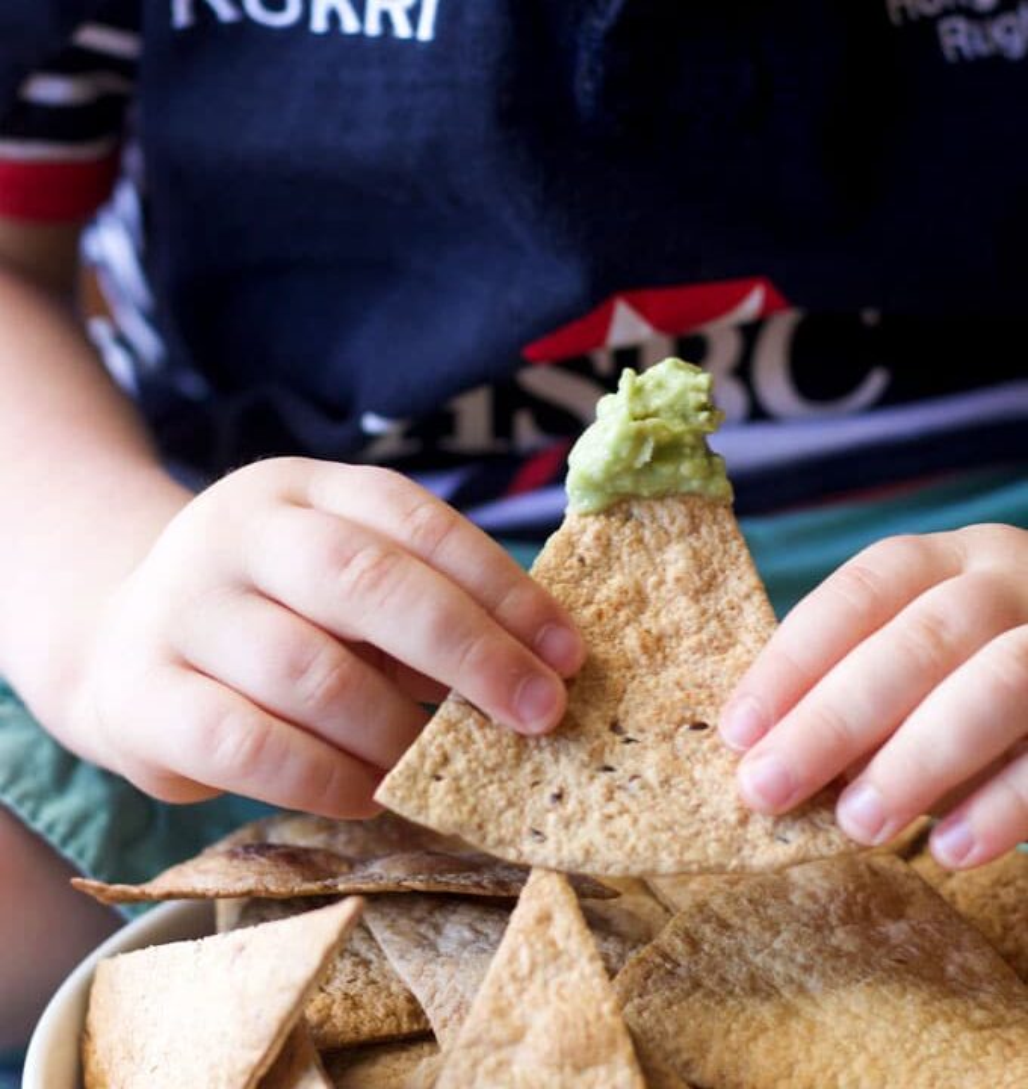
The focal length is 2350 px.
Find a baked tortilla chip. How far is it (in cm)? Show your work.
Position in the image: (321, 874)
Endpoints: (76, 879), (616, 893)
Size in the image = √((616 − 76)² + (893 − 879)²) = 540 px
Real size ≈ 9.1 cm
Distance = focal length × real size / size in the image = 2350 × 9.1 / 540 = 39.6 cm
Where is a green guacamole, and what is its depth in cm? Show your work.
Position in the image: (649, 440)
Endpoints: (567, 504), (709, 397)
Size in the image = √((709 − 567)² + (504 − 397)²) = 178 px
Real size ≈ 2.9 cm
Distance = focal length × real size / size in the image = 2350 × 2.9 / 178 = 38.3 cm
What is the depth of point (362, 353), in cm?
55.7
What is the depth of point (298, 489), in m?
0.411
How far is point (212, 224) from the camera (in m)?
0.562
